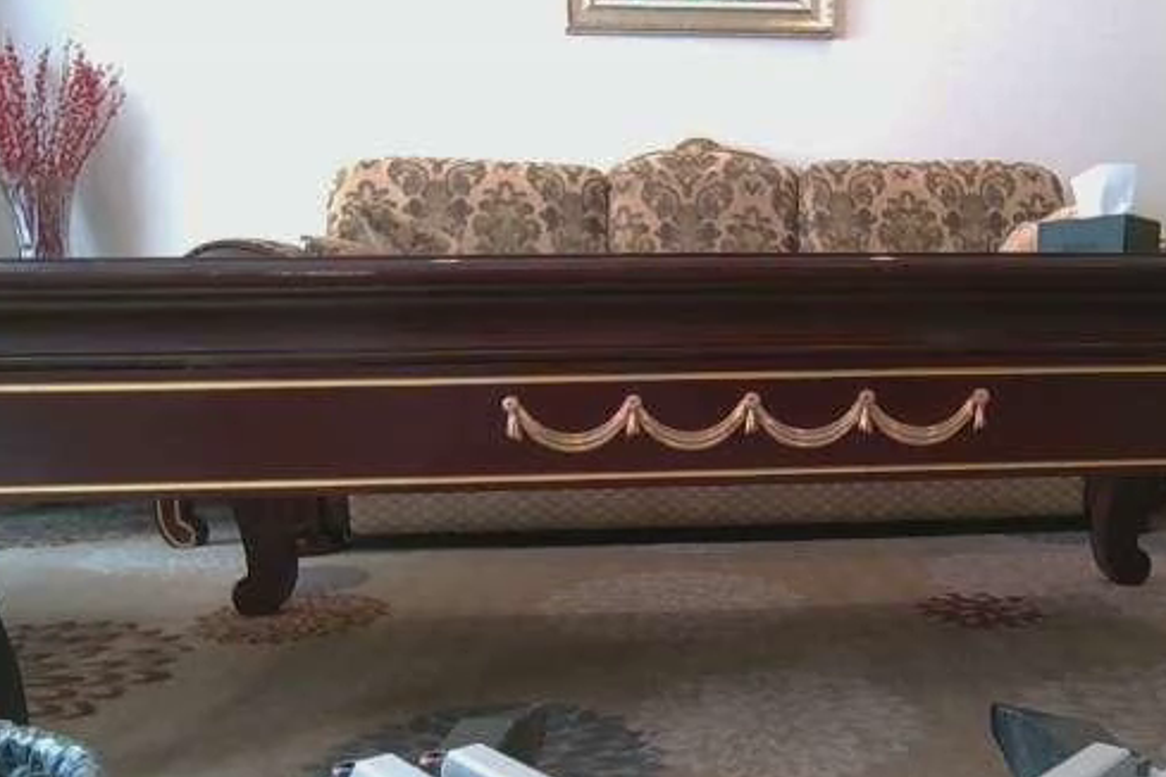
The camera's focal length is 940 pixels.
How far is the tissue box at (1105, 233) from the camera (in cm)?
118.7
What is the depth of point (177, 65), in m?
2.65
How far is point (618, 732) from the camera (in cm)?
105.3
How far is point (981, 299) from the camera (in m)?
0.85
